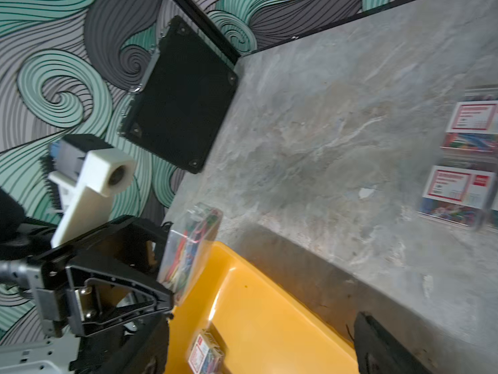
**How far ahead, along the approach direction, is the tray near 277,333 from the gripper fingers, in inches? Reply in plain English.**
The remaining forward travel before the fingers are even with the tray near 277,333 is 5.6 inches.

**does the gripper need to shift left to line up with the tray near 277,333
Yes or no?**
no

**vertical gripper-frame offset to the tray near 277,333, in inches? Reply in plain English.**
The TCP, moving up or down in the tool frame to center on the tray near 277,333, needs to go 8.3 inches down.

